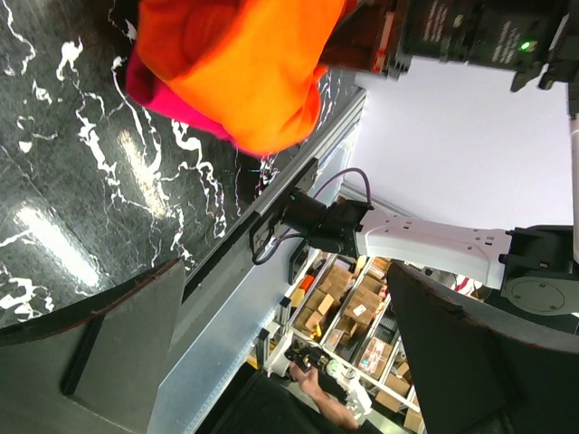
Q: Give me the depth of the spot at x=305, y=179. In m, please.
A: The depth is 0.62 m.
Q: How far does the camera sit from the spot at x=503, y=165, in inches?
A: Around 27 in.
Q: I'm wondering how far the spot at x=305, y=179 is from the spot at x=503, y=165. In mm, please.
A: They're about 395 mm apart.
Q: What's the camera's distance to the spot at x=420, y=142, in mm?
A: Looks like 752 mm.
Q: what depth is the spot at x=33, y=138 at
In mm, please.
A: 190 mm, roughly.
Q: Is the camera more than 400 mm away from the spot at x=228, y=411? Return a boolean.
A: True
